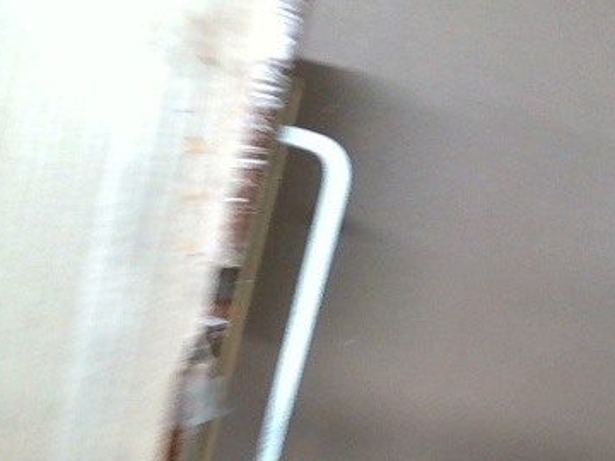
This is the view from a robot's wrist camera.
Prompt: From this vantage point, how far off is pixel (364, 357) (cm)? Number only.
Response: 42.5

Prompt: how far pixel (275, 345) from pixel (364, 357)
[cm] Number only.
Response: 5.8

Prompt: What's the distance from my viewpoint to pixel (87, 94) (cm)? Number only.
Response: 32.0

